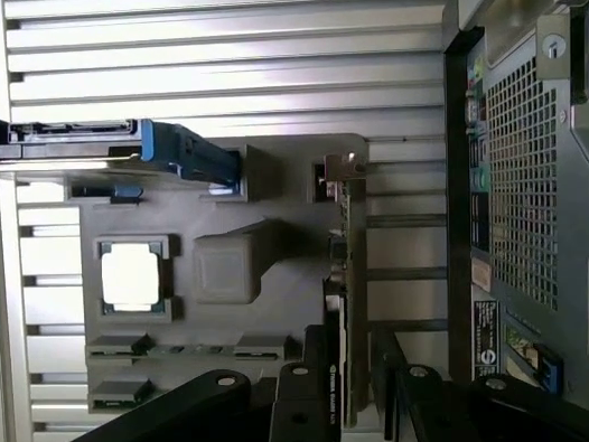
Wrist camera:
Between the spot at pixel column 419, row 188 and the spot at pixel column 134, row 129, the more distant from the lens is the spot at pixel column 419, row 188.
